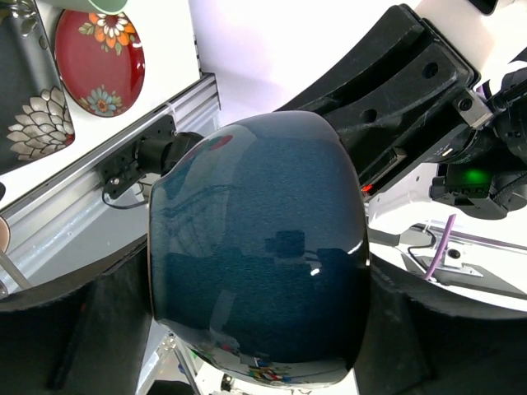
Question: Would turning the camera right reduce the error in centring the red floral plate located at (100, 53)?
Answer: No

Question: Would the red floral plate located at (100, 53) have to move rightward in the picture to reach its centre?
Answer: Yes

